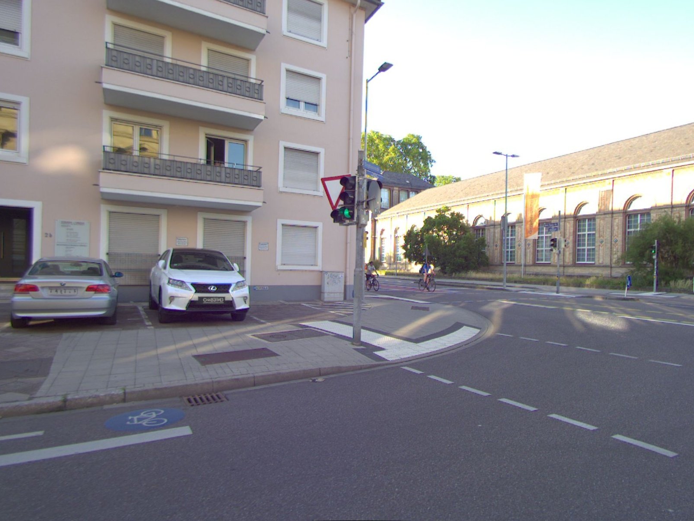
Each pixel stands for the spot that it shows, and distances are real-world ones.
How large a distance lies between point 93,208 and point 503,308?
44.0 feet

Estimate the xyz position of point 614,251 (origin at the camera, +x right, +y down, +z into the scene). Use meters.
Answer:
(24.18, -0.78, 37.71)

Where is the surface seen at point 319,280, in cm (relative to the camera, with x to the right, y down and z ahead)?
(-99, 71, 1587)

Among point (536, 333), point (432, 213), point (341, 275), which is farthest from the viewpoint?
point (432, 213)

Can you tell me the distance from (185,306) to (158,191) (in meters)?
4.73

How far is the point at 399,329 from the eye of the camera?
9809mm

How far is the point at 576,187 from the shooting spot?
136 ft

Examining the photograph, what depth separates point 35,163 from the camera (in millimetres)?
11972

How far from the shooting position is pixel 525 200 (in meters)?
40.6

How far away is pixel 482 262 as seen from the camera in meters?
50.0

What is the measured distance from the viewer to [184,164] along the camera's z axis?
12.7 m

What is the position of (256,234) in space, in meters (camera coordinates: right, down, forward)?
(-3.11, -0.85, 14.84)

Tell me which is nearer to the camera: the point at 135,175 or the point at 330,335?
the point at 330,335

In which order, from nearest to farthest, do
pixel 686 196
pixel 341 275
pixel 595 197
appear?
pixel 341 275 → pixel 686 196 → pixel 595 197

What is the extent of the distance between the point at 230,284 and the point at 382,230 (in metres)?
67.6

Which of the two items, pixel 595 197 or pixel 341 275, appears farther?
pixel 595 197

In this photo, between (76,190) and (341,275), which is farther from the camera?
(341,275)

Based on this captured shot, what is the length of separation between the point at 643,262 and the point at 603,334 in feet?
105

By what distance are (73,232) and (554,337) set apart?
12932 millimetres

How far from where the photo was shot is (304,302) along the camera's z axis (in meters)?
14.3

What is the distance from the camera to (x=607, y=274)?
108 feet

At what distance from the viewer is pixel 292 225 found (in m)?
15.6

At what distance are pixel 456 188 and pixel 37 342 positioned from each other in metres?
61.0
